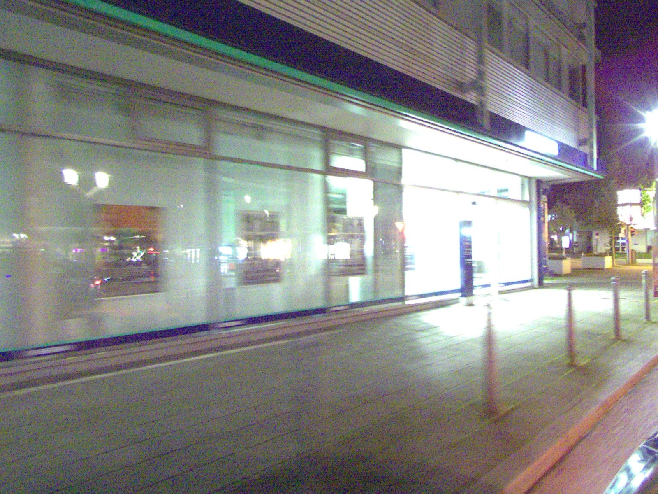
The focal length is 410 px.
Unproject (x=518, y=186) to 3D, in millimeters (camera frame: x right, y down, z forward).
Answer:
(6257, -1911, 13510)

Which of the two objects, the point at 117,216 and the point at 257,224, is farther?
the point at 257,224

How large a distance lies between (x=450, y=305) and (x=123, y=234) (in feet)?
22.9

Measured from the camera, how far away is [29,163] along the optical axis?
447 cm

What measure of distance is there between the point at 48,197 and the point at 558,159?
10.8 metres

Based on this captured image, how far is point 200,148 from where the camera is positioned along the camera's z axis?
5.65 meters

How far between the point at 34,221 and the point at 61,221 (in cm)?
26

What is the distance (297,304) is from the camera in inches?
299

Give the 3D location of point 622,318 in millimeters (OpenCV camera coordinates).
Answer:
(5371, 1259, 7539)

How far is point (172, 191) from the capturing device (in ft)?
19.8

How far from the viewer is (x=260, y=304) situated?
705 centimetres

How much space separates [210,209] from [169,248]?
871mm

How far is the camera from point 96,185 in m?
5.36

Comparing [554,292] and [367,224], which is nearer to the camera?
[367,224]

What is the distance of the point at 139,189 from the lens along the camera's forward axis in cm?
573

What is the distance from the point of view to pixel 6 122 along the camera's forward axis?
4320 millimetres

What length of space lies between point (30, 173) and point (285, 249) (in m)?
3.95

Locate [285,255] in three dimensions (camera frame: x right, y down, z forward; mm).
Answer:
(-793, 137, 7399)

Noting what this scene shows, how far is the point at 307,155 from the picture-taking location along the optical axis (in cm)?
777

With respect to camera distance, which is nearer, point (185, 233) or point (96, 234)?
point (96, 234)

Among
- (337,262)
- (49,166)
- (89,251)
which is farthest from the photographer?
(337,262)

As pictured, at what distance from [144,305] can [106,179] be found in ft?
5.68

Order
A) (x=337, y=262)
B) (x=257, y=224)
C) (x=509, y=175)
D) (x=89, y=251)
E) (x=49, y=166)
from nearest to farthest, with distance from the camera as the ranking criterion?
(x=49, y=166), (x=89, y=251), (x=257, y=224), (x=337, y=262), (x=509, y=175)
